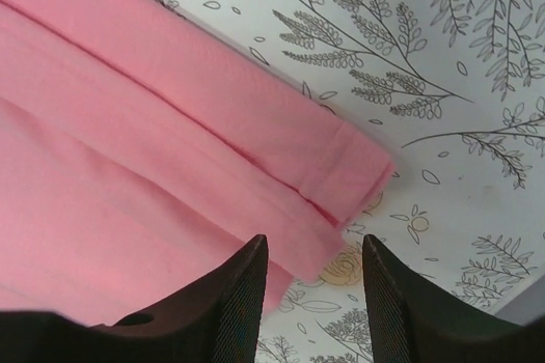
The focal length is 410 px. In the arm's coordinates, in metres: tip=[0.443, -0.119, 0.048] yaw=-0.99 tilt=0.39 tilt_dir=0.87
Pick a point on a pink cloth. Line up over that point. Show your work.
Pink cloth: pixel (144, 148)
Spot straight below the gripper: (321, 202)
Gap right in the picture ≈ -0.077 m
Gap up in the picture ≈ 0.019 m
Picture right, in the arm's axes = (cos(yaw), sin(yaw)) = (cos(-0.99), sin(-0.99)) = (0.549, -0.836)
Picture up, in the arm's axes = (-sin(yaw), cos(yaw)) = (0.836, 0.549)
Move = gap right × picture right + gap up × picture up = -0.077 × (0.549, -0.836) + 0.019 × (0.836, 0.549) = (-0.026, 0.075) m
Target = tip + move = (0.443, -0.119) + (-0.026, 0.075) = (0.417, -0.044) m
Length of the move = √((-0.026)² + 0.075²) = 0.079 m
Already lined up (within 0.02 m)? 0.079 ≥ 0.02, so no
